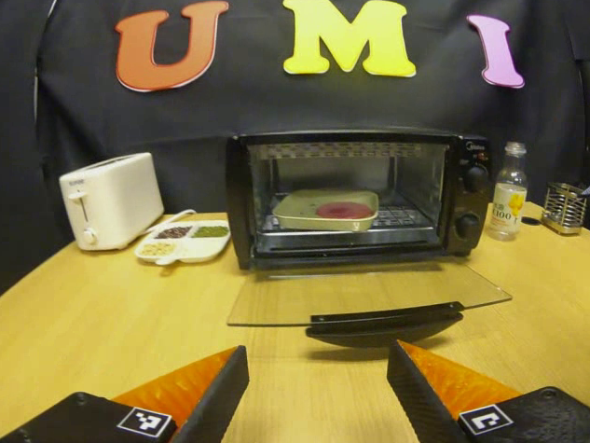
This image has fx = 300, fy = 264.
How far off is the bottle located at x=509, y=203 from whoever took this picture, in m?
0.380 m
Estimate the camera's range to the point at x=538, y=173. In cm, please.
66.7 cm
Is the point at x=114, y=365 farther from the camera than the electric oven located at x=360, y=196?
no
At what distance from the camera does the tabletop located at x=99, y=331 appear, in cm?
25.6 cm
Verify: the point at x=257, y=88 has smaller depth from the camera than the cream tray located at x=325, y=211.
no
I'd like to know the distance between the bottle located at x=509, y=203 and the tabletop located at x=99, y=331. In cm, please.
59.3 cm
